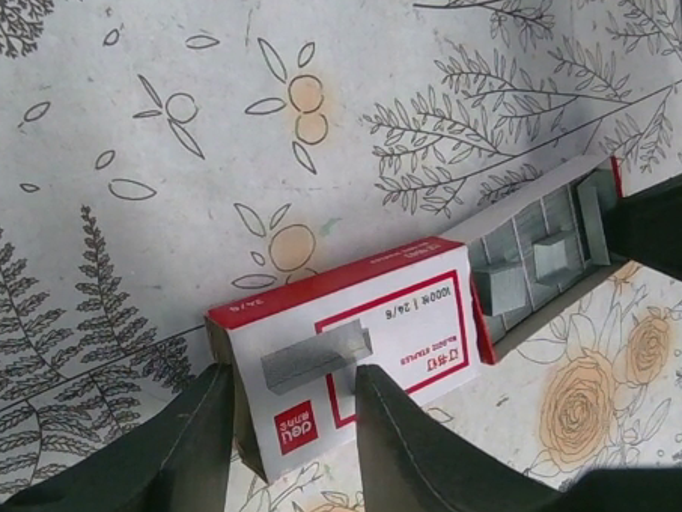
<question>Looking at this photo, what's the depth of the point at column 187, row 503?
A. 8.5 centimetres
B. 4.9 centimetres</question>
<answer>A. 8.5 centimetres</answer>
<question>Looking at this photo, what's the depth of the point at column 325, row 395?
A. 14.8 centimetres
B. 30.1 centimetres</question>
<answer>A. 14.8 centimetres</answer>
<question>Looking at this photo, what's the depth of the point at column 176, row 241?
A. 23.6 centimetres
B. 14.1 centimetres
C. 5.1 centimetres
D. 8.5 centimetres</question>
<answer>B. 14.1 centimetres</answer>
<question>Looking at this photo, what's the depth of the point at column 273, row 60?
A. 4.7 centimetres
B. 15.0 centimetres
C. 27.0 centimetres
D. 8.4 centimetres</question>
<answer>B. 15.0 centimetres</answer>
